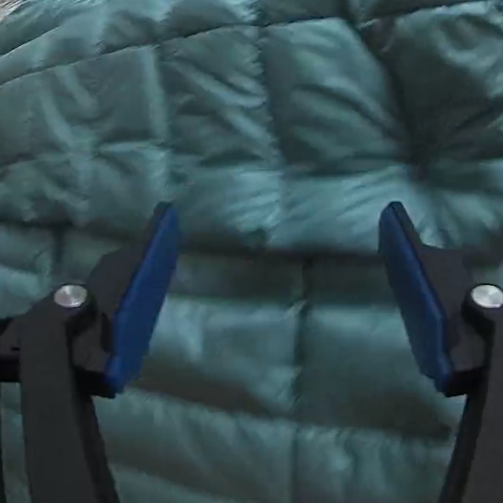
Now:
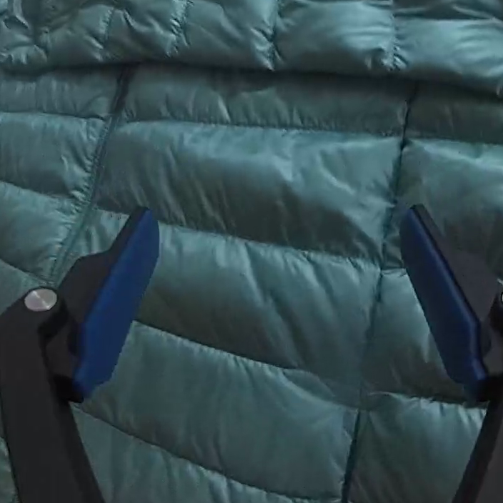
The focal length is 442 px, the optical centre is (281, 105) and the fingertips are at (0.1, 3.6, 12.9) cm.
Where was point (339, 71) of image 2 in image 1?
[230, 249]
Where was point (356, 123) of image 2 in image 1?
[257, 293]
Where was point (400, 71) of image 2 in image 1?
[285, 250]
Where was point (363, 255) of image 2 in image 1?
[276, 418]
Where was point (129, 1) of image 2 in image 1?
[42, 161]
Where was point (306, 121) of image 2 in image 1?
[212, 290]
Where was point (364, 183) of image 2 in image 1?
[267, 357]
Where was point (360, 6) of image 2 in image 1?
[243, 173]
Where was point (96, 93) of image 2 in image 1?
[40, 248]
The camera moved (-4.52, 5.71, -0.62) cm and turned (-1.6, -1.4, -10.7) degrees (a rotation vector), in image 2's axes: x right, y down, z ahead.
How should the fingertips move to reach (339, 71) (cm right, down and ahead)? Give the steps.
Match in image 1: (230, 249)
Lens distortion: small
Corrected for the turn = (230, 249) rotated by (1.6, 1.4, 10.7) degrees = (217, 224)
Shift in y = 224 - 71 = 153 px
Pixels from centre = 224 - 105 = 119 px
Depth = (focal length * move down - pixels from centre * move ahead) / shift = (442 * 5.71 - 119 * (-0.62)) / 153 = (2523.82 - (-73.78)) / 153 = 2597.6 / 153 = 17.0 cm
Right of the camera = (x - centre x) * depth / focal length = (339 - 281) * 17.0 / 442 = 2.2 cm
Down from the camera = (y - centre y) * depth / focal length = (71 - 105) * 17.0 / 442 = -1.3 cm
Offset = (right, down, depth) - fingertips = (2.2, -1.3, 17.0) - (0.1, 3.6, 12.9) = (2.1, -4.9, 4.1) cm
Between the fingers? no
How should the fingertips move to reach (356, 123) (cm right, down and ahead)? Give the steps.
Match in image 1: (257, 293)
Lens distortion: too large to triangulate
Depth by eye ~ 16.0 cm
Right of the camera = (x - centre x) * depth / focal length = (356 - 281) * 16.0 / 442 = 2.7 cm
Down from the camera = (y - centre y) * depth / focal length = (123 - 105) * 16.0 / 442 = 0.7 cm
Offset = (right, down, depth) - fingertips = (2.7, 0.7, 16.0) - (0.1, 3.6, 12.9) = (2.6, -2.9, 3.1) cm
Between the fingers? no
